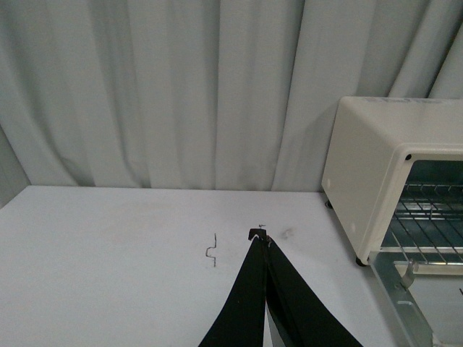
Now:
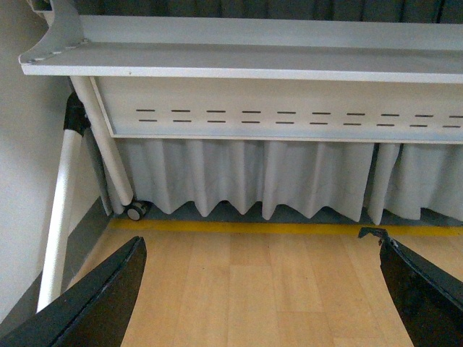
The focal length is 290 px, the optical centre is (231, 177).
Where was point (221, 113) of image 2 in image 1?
hidden
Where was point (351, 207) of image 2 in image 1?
hidden
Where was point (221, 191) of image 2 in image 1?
hidden
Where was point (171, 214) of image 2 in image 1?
hidden
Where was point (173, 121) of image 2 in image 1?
hidden
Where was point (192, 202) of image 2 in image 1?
hidden
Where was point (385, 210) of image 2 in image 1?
hidden
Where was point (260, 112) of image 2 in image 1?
hidden
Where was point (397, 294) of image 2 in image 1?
on the gripper
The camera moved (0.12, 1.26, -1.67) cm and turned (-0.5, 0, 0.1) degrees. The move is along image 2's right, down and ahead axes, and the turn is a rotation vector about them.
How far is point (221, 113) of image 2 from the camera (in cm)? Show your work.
In image 1: hidden, so can't triangulate
Depth ≈ 75.4 cm
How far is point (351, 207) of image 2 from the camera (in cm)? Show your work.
In image 1: hidden, so can't triangulate
Depth ≈ 91.3 cm
